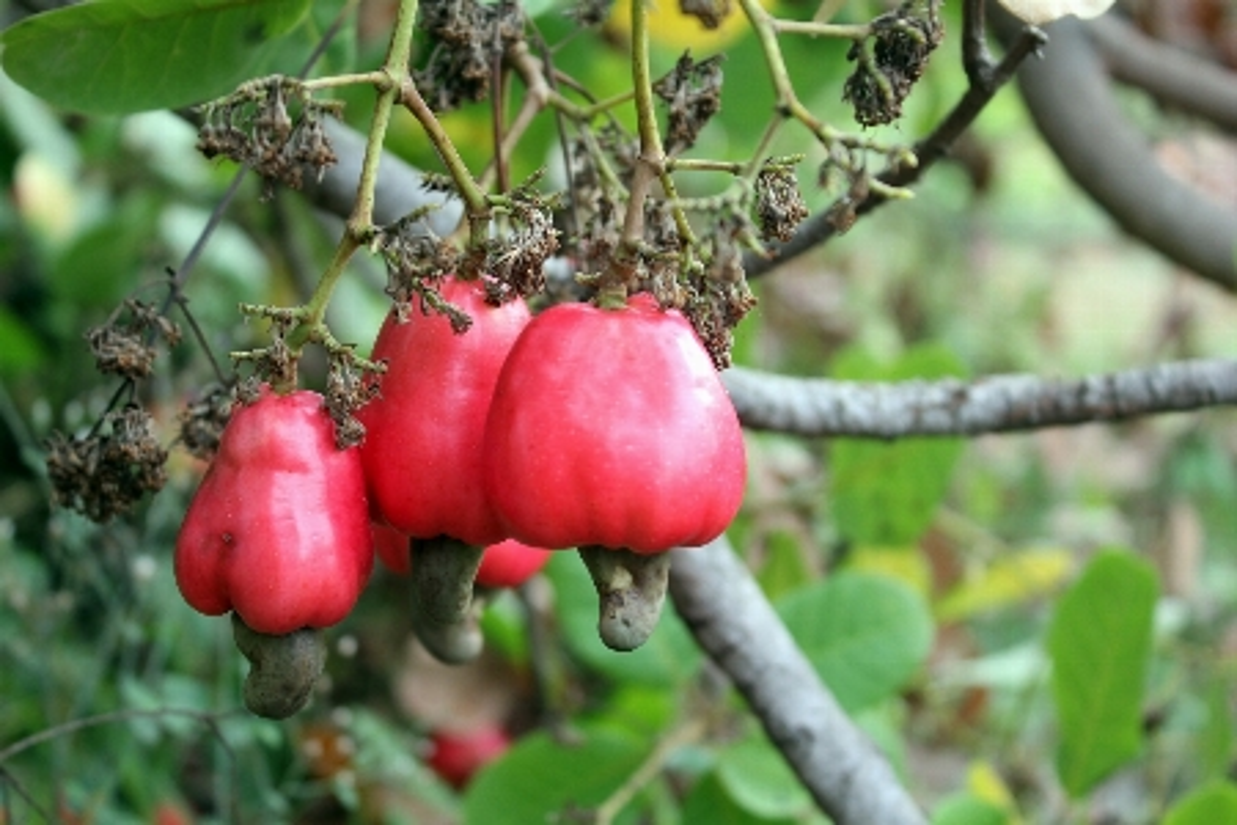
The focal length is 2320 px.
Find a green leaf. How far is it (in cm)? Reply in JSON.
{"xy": [1100, 666], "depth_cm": 97.9}
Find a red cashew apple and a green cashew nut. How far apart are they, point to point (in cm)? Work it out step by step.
Red cashew apple: pixel (438, 416), depth: about 60.5 cm
Green cashew nut: pixel (628, 592), depth: about 58.7 cm
Difference across the image: about 6.6 cm
Depth difference = 60.5 - 58.7 = 1.8 cm
Total distance = sqrt(difference across the image^2 + depth difference^2) = sqrt(6.6^2 + 1.8^2) = 6.8 cm
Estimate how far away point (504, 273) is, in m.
0.59
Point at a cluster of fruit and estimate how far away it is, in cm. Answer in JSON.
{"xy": [468, 460], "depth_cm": 60.4}
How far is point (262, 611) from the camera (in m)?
0.59
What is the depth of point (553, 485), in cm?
56.9
